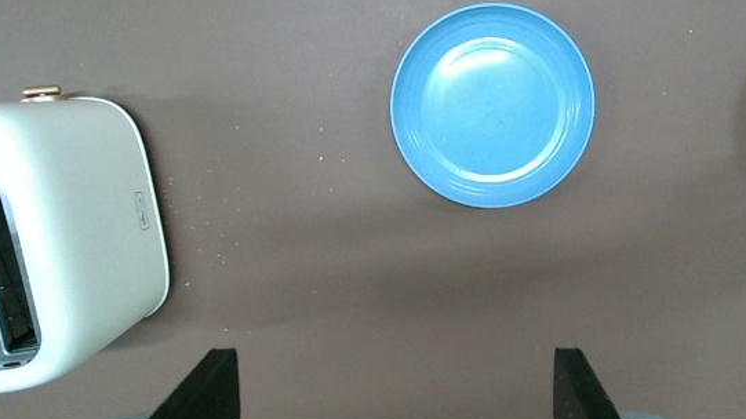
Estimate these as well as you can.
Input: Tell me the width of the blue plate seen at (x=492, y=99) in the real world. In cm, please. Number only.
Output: 19.8
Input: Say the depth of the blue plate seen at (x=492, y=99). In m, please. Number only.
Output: 0.534
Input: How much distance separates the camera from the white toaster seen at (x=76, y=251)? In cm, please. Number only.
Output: 41.5
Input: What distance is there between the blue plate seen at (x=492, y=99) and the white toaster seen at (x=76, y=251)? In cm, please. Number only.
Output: 38.3
